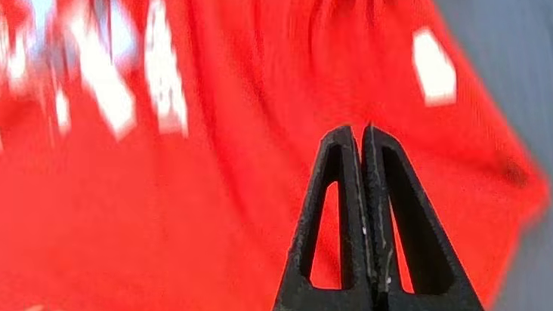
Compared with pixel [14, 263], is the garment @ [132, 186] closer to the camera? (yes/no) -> yes
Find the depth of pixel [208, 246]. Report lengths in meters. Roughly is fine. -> 0.30 m
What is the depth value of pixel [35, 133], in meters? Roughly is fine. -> 0.33 m
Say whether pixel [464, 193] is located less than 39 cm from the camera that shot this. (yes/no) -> yes
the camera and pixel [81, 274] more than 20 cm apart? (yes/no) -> yes
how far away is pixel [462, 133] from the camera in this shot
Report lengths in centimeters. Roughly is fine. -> 24 cm
